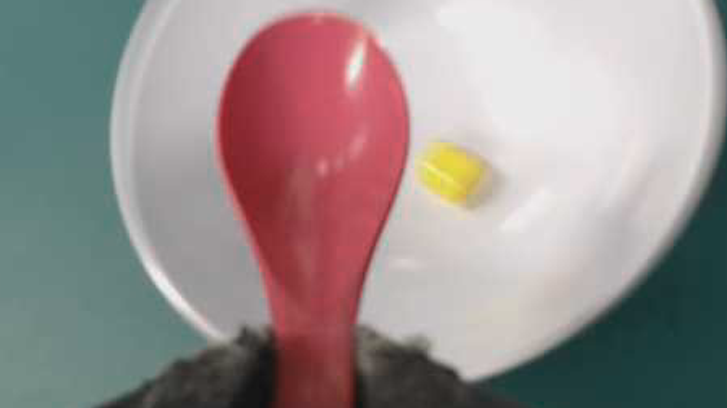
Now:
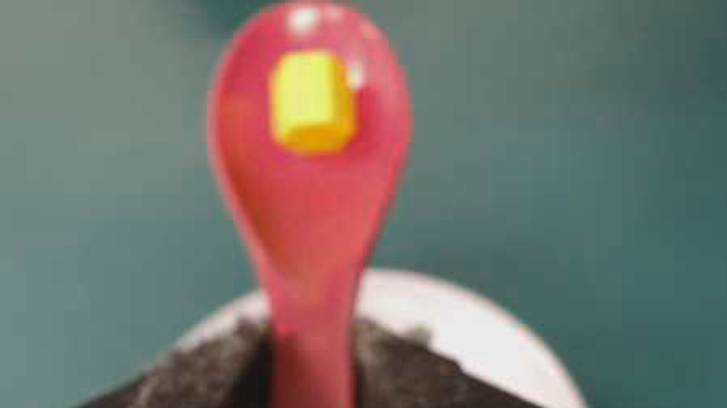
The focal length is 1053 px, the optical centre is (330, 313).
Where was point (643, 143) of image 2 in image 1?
out of view
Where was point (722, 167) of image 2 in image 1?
out of view
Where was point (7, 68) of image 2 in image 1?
out of view
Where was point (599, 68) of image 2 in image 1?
out of view
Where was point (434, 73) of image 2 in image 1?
out of view
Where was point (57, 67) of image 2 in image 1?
out of view
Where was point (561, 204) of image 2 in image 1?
out of view
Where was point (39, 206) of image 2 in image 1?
out of view
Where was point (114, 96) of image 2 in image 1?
out of view
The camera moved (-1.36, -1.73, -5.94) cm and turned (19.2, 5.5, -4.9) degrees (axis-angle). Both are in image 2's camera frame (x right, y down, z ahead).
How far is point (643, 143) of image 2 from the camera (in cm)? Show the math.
In image 1: out of view, so can't triangulate
Depth ≈ 47.7 cm
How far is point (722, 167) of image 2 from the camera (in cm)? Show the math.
In image 1: out of view, so can't triangulate
Depth ≈ 46.4 cm
